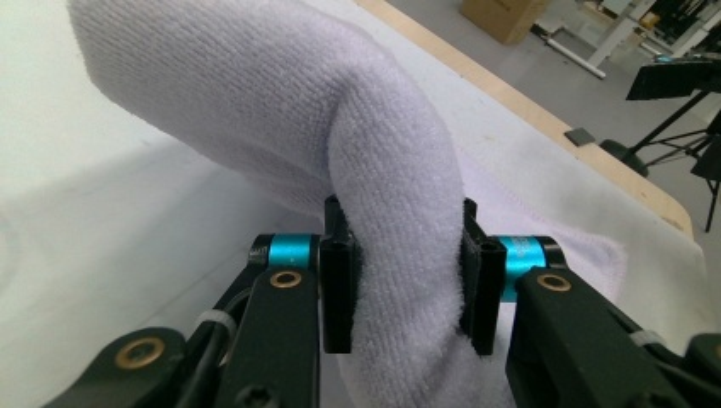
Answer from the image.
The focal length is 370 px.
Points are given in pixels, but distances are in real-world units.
**how far is it the spot at pixel [48, 286] to the spot at pixel [665, 19]**
About 522.9 cm

**Which is farther from the spot the photo was taken from, the spot at pixel [665, 19] or the spot at pixel [48, 286]?**
The spot at pixel [665, 19]

**I'm checking: the spot at pixel [582, 315] further than 8 cm from the camera?**
No

**I want to know how far the spot at pixel [487, 337] is from the camera.**
About 7.7 cm

**please estimate depth for the spot at pixel [368, 221]**
About 8.0 cm

**closer to camera: the spot at pixel [636, 123] or the spot at pixel [441, 215]?**
The spot at pixel [441, 215]

